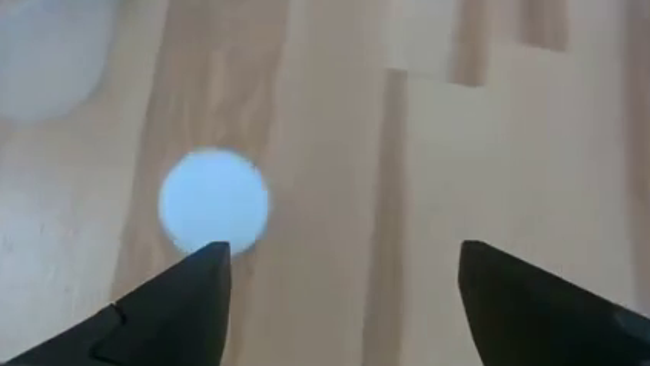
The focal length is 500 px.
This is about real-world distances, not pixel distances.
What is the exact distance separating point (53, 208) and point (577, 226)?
0.212m

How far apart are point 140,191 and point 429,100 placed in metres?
0.123

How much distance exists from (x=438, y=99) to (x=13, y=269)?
0.174m

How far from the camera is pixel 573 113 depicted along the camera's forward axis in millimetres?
232

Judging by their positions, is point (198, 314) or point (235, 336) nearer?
point (198, 314)

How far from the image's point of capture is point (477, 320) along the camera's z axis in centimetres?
9.9

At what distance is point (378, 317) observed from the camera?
0.191 metres

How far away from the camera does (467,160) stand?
8.39 inches

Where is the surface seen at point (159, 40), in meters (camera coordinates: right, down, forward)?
(-0.063, -0.054, 0.186)

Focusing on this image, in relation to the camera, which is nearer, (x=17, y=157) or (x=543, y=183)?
(x=17, y=157)

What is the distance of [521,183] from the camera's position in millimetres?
218

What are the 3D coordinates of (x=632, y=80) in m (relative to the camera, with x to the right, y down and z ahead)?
(0.150, -0.050, 0.245)

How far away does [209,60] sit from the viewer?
19.0cm

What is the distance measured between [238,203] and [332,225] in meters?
0.074

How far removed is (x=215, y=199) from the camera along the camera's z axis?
0.123 m

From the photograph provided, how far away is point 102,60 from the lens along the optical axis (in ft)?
0.588

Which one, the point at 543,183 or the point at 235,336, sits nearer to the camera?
the point at 235,336

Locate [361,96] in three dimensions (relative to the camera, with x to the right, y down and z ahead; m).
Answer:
(0.015, -0.036, 0.205)

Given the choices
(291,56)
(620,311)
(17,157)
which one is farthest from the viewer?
(291,56)

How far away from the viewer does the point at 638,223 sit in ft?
0.757

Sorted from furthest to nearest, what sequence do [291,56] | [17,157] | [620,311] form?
1. [291,56]
2. [17,157]
3. [620,311]

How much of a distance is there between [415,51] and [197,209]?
13.4cm

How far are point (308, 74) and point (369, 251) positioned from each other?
0.245 feet
